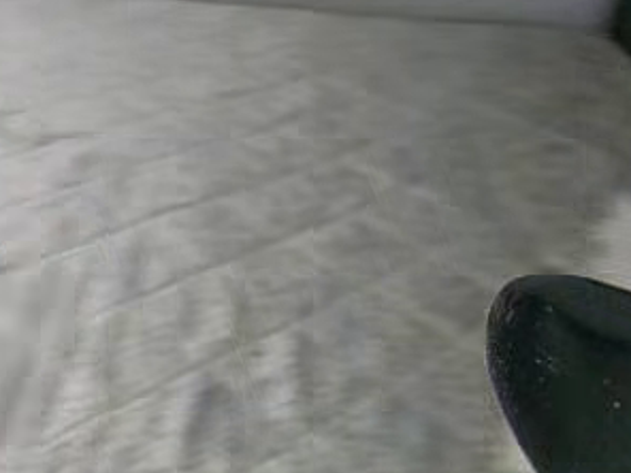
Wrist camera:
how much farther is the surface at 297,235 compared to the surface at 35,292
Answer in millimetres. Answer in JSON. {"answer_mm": 144}
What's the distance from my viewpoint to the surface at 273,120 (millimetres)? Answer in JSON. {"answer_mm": 1062}
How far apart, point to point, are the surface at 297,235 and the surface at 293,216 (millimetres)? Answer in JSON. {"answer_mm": 36}
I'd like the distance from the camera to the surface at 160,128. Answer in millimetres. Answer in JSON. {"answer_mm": 995}
